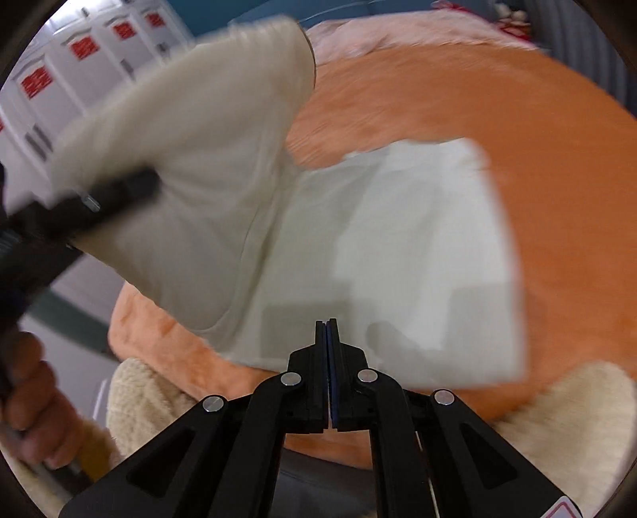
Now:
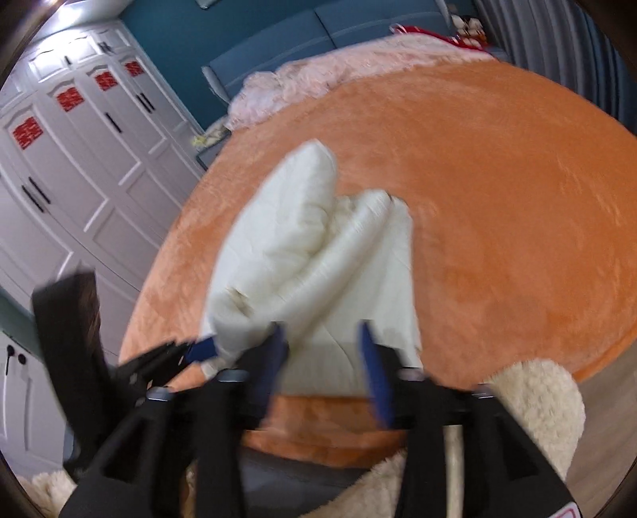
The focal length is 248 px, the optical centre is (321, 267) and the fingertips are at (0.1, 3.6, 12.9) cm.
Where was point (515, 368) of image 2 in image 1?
[587, 369]
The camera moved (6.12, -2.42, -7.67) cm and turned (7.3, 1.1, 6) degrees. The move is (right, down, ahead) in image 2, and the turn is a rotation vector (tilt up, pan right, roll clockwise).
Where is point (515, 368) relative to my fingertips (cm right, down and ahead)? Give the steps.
Match in image 1: (587, 369)
Lens distortion: too large to triangulate
Depth ~ 17.3 cm
Right of the camera ~ 19.3 cm
Down from the camera ~ 10.0 cm
From the fingertips = (right, down, depth) - fingertips = (19.3, 10.0, 17.3) - (0.1, 3.6, 12.9) = (19.2, 6.4, 4.4) cm
If I closed now, would that point be between the fingertips? no
